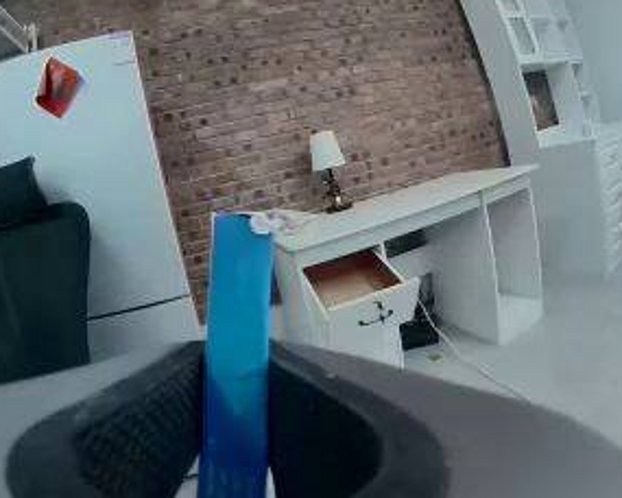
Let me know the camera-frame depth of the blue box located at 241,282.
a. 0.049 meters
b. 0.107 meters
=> b.
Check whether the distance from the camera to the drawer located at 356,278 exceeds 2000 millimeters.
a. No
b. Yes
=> a.
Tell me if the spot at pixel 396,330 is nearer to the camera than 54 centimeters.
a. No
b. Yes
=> a.
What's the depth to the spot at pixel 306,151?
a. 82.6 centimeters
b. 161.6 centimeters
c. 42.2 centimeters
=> b.
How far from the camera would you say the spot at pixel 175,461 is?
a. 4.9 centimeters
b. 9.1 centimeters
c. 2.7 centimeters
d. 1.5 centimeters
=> b.
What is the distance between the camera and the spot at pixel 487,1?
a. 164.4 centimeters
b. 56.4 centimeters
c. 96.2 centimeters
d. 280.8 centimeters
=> a.
